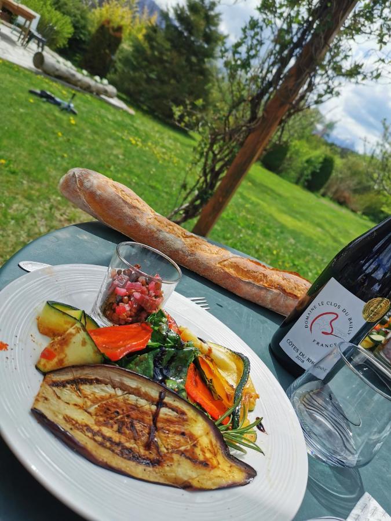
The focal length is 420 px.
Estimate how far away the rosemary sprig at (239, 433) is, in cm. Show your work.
Edges: (214, 422), (261, 422)
Actual size ≈ 3.4 cm
Size in the image = 261 - 214 = 47 px
Distance = focal length * actual size / size in the image = 420 * 3.4 / 47 = 30.4 cm
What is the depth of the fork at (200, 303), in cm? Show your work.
Edges: (188, 297), (208, 309)
Actual size ≈ 2.8 cm
Size in the image = sqrt((208 - 188)^2 + (309 - 297)^2) = 23 px
Distance = focal length * actual size / size in the image = 420 * 2.8 / 23 = 51.1 cm
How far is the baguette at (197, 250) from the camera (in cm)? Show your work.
Edges: (60, 179), (298, 302)
Actual size ≈ 35.9 cm
Size in the image = sqrt((298 - 60)^2 + (302 - 179)^2) = 268 px
Distance = focal length * actual size / size in the image = 420 * 35.9 / 268 = 56.3 cm
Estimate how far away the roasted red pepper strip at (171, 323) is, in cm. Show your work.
Edges: (163, 310), (177, 333)
Actual size ≈ 2.4 cm
Size in the image = sqrt((177 - 163)^2 + (333 - 310)^2) = 27 px
Distance = focal length * actual size / size in the image = 420 * 2.4 / 27 = 37.3 cm
